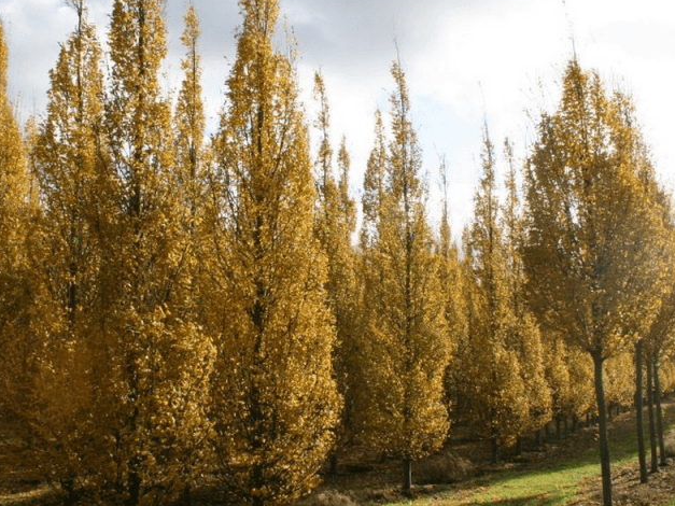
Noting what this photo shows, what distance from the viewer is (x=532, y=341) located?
26.9 meters

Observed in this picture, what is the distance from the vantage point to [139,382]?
8694 mm

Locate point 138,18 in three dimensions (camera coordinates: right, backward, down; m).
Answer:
(-3.56, -10.20, -4.19)

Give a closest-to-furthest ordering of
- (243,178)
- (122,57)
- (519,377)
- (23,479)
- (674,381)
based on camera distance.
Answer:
(122,57) < (243,178) < (23,479) < (519,377) < (674,381)

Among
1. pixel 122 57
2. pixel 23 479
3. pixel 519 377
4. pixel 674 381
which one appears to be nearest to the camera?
pixel 122 57

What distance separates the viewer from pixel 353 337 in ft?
77.5

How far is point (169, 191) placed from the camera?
9.65 metres

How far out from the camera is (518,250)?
14.0 m

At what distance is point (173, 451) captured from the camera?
9213mm

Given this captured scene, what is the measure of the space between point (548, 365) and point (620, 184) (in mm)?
18230

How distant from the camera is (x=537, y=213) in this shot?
44.6 feet

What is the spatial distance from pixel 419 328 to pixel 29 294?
458 inches

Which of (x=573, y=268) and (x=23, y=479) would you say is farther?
(x=23, y=479)

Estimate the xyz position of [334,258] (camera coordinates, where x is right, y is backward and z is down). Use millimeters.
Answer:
(-166, -23586, 233)

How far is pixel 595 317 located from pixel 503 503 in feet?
18.2

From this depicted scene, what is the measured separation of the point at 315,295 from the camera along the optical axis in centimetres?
1163

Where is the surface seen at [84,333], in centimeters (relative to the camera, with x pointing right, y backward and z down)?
(-411, -924, 130)

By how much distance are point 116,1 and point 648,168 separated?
53.6ft

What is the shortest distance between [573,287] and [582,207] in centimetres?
182

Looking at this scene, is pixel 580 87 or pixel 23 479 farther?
pixel 23 479

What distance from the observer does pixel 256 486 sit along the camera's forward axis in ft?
35.7

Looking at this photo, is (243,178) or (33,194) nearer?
(243,178)

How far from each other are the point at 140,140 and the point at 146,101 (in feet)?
2.54
